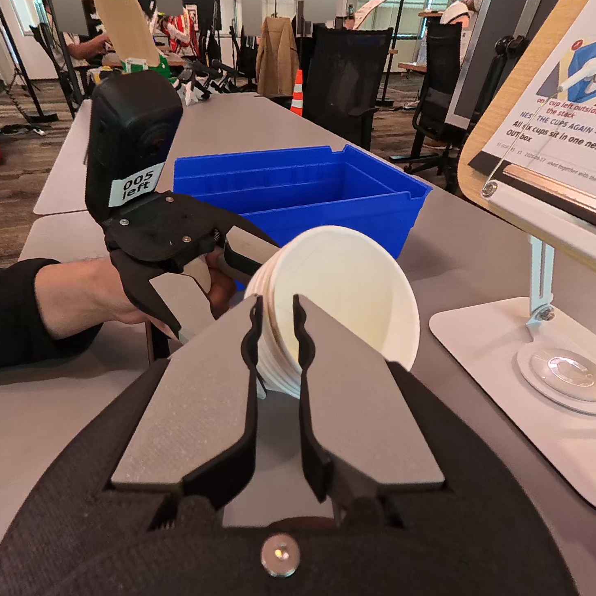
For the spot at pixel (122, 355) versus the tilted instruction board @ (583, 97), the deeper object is the spot at pixel (122, 355).
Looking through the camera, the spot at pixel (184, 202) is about 25.0cm away.
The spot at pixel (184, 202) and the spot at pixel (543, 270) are 32.8cm apart.
